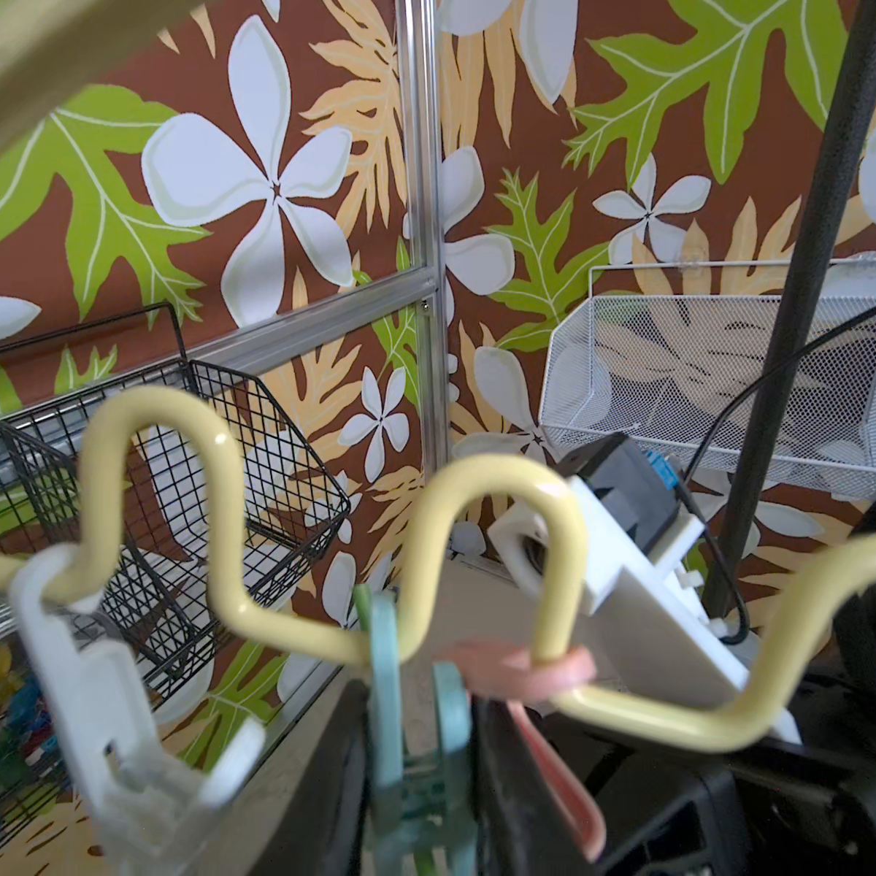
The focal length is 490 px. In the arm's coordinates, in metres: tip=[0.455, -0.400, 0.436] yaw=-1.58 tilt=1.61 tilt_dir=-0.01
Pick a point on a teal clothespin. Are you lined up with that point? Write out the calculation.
Teal clothespin: at (385, 683)
Going straight down, the gripper lands at: (426, 708)
Gap right in the picture ≈ -0.005 m
Gap up in the picture ≈ -0.011 m, ignoring height (the point only appears above the landing spot because of the viewpoint)
Picture right, in the arm's axes = (cos(yaw), sin(yaw)) = (cos(-1.58), sin(-1.58)) = (-0.009, -1.000)
Picture up, in the arm's axes = (-sin(yaw), cos(yaw)) = (1.000, -0.009)
Move = gap right · picture right + gap up · picture up = -0.005 · (-0.009, -1.000) + (-0.011) · (1.000, -0.009) = (-0.011, 0.005) m
Goal = tip + move = (0.455, -0.400) + (-0.011, 0.005) = (0.444, -0.395) m
Distance to move = √((-0.011)² + 0.005²) = 0.012 m
Lined up (within 0.02 m)? 0.012 < 0.02, so yes
